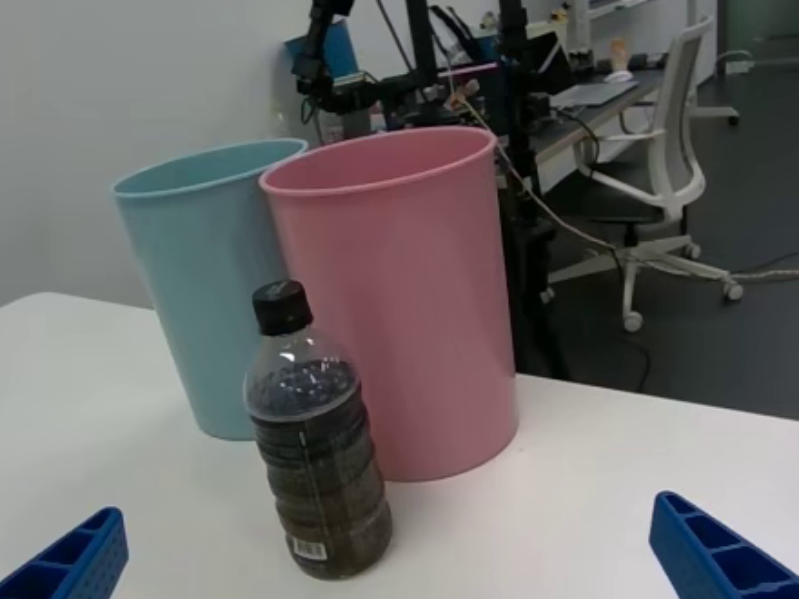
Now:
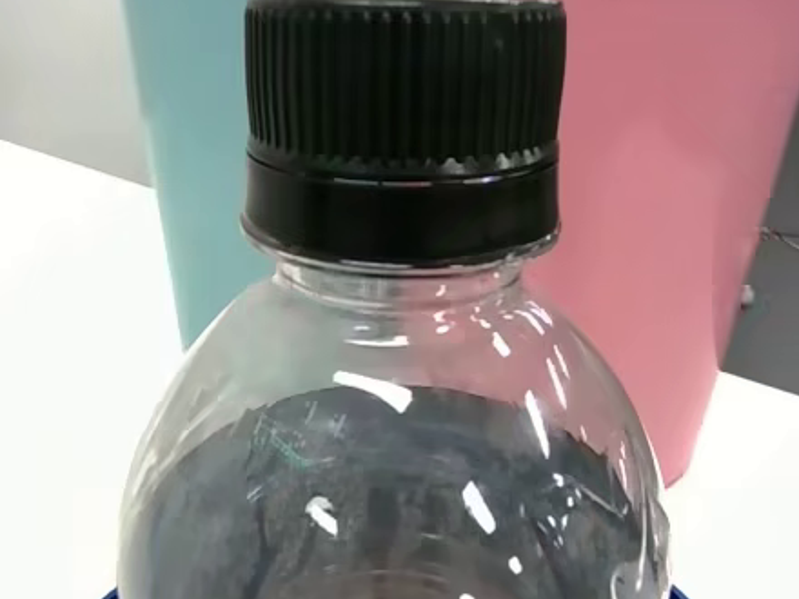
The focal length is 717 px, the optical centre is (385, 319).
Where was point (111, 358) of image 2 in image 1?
[149, 433]
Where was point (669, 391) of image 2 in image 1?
[459, 396]
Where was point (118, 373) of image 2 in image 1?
[155, 442]
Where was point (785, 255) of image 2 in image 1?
[768, 244]
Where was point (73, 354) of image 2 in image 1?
[125, 435]
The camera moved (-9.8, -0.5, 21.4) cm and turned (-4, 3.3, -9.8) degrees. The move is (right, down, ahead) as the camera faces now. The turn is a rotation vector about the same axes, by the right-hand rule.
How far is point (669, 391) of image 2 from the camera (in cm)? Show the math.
Same point in image 1: (459, 396)
Lens distortion: small
Without the rotation = (459, 396) rotated by (4, -3.3, 9.8) degrees = (408, 354)
Parallax in x = 408 - 669 = -261 px
Pixels from centre = 408 - 385 = 23 px
Depth = (focal length * move right - pixels from centre * move ahead) / parallax = (717 * (-9.8) - 23 * 21.4) / (-261) = (-7026.6 - 492.2) / (-261) = -7518.8 / (-261) = 28.8 cm
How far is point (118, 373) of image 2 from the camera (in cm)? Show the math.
Same point in image 1: (155, 442)
Lens distortion: small
Without the rotation = (155, 442) rotated by (4, -3.3, 9.8) degrees = (97, 348)
Parallax in y = 348 - 373 = -25 px
Pixels from centre = 348 - 319 = 29 px
Depth = (focal length * move down - pixels from centre * move ahead) / parallax = (717 * (-0.5) - 29 * 21.4) / (-25) = (-358.5 - 620.6) / (-25) = -979.1 / (-25) = 39.2 cm
